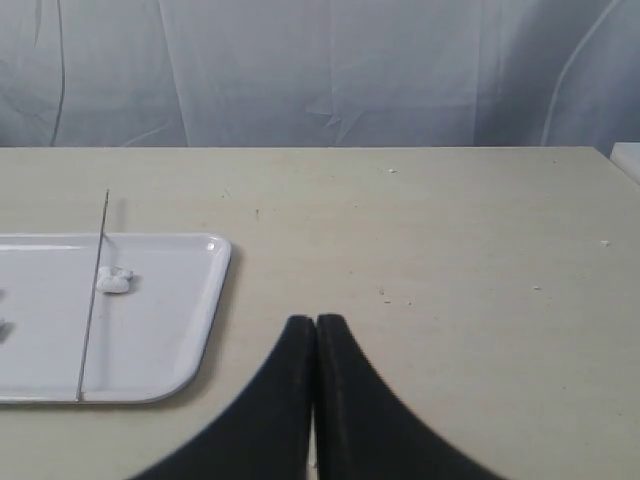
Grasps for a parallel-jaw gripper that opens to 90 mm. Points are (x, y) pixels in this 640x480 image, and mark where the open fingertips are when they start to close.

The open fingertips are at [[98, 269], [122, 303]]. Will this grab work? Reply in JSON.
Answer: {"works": true}

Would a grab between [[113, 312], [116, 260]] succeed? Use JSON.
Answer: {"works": true}

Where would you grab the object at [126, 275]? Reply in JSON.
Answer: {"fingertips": [[110, 260], [117, 312]]}

